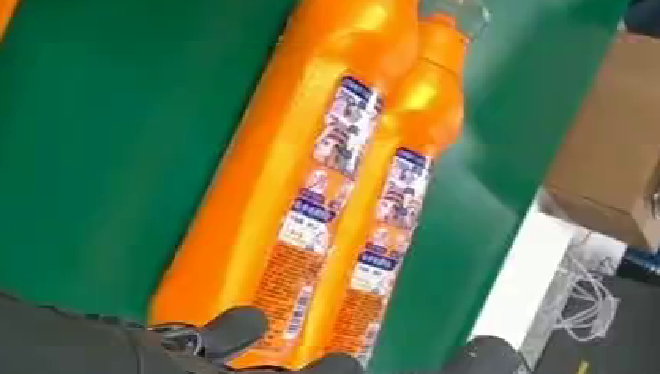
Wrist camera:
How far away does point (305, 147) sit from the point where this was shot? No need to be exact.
0.37 meters
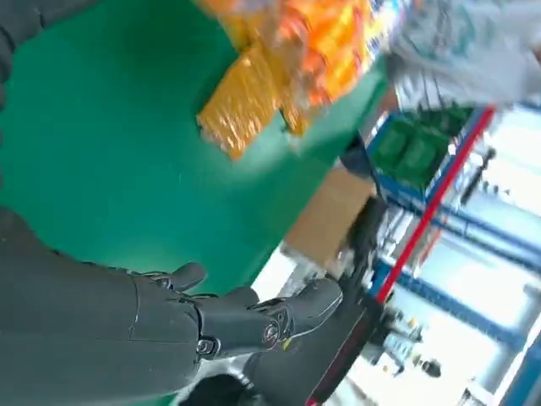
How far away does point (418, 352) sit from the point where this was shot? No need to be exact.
3.57 meters
